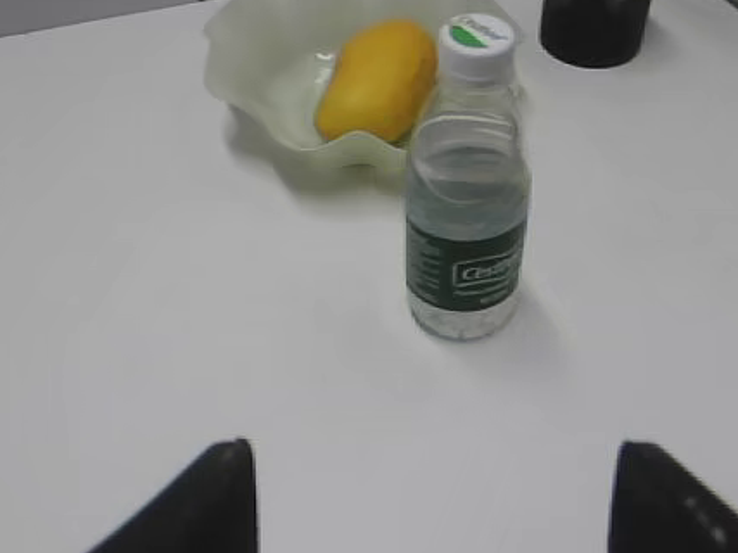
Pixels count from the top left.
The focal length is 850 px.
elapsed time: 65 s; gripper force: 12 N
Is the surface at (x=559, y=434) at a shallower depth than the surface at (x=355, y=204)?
Yes

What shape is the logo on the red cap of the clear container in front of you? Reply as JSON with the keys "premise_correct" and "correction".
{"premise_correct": false, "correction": "The cap is white with a green mark, not red."}

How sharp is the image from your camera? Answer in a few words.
Rather soft and slightly blurry

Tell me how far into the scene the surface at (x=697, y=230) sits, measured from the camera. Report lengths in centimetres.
Around 49.7 cm

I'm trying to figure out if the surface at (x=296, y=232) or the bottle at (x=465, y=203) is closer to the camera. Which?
The bottle at (x=465, y=203)

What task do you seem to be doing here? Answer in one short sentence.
I seem to be reaching towards items on a table, perhaps to pick one up.

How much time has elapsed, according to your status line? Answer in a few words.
65 seconds

